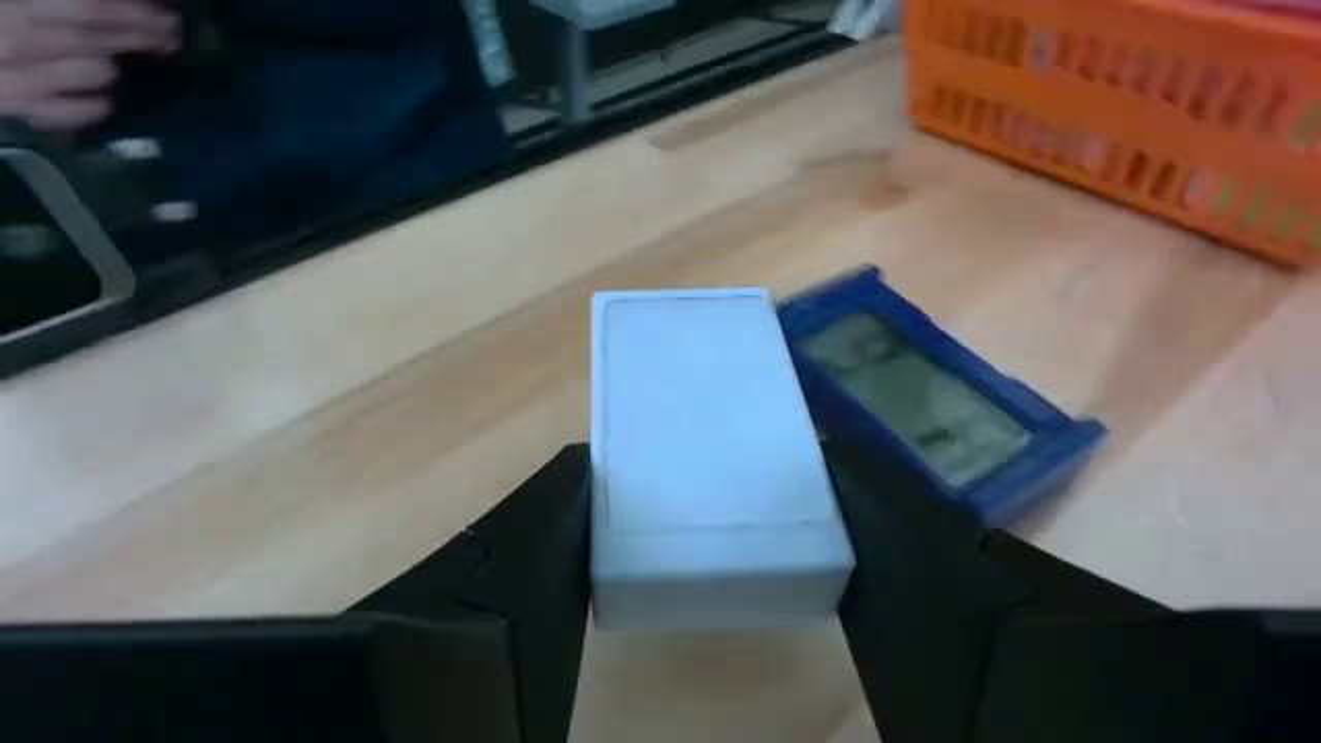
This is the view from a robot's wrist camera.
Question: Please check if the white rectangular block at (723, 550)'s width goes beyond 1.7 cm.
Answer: Yes.

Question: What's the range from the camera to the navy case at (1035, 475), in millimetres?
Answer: Approximately 114 mm.

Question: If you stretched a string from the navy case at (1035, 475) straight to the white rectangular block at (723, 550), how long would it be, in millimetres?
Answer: Approximately 63 mm.

